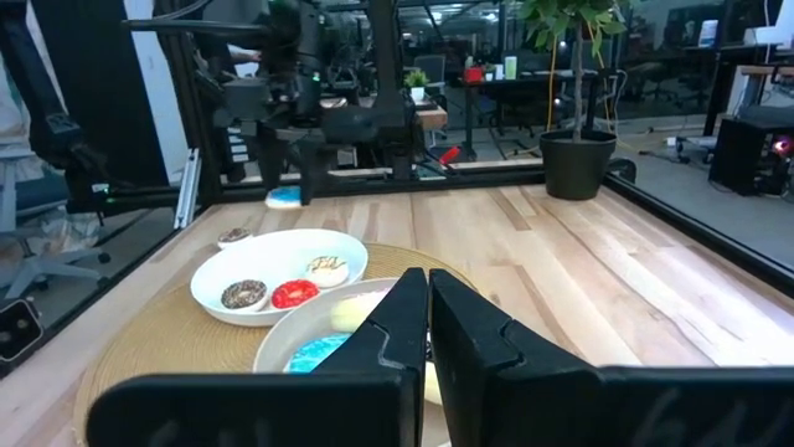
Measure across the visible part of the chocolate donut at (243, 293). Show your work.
Physical size ≈ 4.5 cm
Opposite edges: (221, 301), (265, 286)
Apparent size = √((265 − 221)² + (301 − 286)²) = 46 px
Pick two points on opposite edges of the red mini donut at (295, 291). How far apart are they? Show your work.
Physical size ≈ 4.3 cm
Opposite edges: (272, 303), (312, 283)
Apparent size = √((312 − 272)² + (303 − 283)²) = 45 px
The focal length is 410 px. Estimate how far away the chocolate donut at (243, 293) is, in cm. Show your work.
Depth = focal length × physical size ÷ apparent size = 410 × 4.5 ÷ 46 = 40.1 cm
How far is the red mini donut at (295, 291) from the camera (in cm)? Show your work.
Depth = focal length × physical size ÷ apparent size = 410 × 4.3 ÷ 45 = 39.2 cm
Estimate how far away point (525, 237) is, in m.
0.546
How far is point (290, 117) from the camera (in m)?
0.405
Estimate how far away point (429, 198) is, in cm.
72.1
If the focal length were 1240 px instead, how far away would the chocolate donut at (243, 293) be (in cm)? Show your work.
Depth = focal length × physical size ÷ apparent size = 1240 × 4.5 ÷ 46 = 121.3 cm
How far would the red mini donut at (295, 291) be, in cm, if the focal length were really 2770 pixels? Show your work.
Depth = focal length × physical size ÷ apparent size = 2770 × 4.3 ÷ 45 = 264.7 cm
